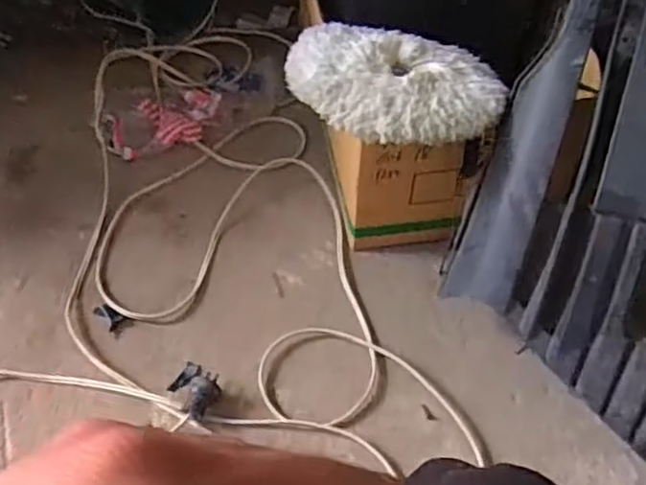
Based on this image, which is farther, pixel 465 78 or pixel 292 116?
pixel 292 116

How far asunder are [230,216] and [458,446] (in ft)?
1.327

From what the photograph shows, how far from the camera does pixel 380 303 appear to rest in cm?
84.1

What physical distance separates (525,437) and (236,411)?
32.1cm

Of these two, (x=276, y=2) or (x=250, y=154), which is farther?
(x=276, y=2)

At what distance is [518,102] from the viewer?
691mm

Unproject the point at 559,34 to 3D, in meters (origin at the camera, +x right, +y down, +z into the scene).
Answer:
(0.228, -0.201, 0.662)

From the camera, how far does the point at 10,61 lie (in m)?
1.006

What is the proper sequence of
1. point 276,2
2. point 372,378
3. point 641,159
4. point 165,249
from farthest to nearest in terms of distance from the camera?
1. point 276,2
2. point 165,249
3. point 372,378
4. point 641,159

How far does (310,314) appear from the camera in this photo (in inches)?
32.67

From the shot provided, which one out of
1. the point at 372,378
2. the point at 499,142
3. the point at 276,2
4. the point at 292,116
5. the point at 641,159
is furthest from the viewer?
the point at 276,2

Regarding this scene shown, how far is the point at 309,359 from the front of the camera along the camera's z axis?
801mm

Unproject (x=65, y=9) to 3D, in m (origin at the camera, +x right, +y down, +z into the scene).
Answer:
(-0.393, -0.356, 1.044)

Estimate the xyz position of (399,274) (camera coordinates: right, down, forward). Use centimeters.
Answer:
(9.7, 4.1, 86.8)

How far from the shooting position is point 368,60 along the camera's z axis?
0.718 meters

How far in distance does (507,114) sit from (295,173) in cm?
32.0

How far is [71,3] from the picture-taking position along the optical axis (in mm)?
1056

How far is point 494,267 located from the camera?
69.2 centimetres

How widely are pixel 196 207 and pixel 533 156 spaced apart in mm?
446

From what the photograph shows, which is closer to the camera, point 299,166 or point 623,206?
point 623,206

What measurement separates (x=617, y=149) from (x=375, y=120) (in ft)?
0.754

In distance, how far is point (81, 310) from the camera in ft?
2.732

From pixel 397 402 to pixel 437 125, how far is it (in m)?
0.316
